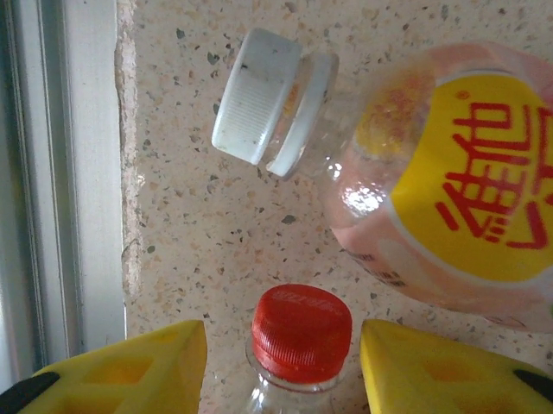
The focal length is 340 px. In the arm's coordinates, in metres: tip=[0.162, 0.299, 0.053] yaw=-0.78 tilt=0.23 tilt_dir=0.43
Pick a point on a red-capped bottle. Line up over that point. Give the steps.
Red-capped bottle: at (301, 332)
Going straight down, the gripper lands at: (282, 335)
Gap right in the image ~ 0.005 m
Gap up in the image ~ 0.002 m
Image right, in the arm's axes = (cos(yaw), sin(yaw)) = (cos(-0.78), sin(-0.78)) = (0.711, -0.703)
Image up, in the arm's axes = (-sin(yaw), cos(yaw)) = (0.703, 0.711)
Move = gap right * image right + gap up * image up = 0.005 * (0.711, -0.703) + 0.002 * (0.703, 0.711) = (0.005, -0.002) m
Goal = tip + move = (0.162, 0.299) + (0.005, -0.002) = (0.167, 0.297) m
Length of the move = sqrt(0.005**2 + (-0.002)**2) = 0.005 m
Already lined up (within 0.02 m)? 0.005 < 0.02, so yes
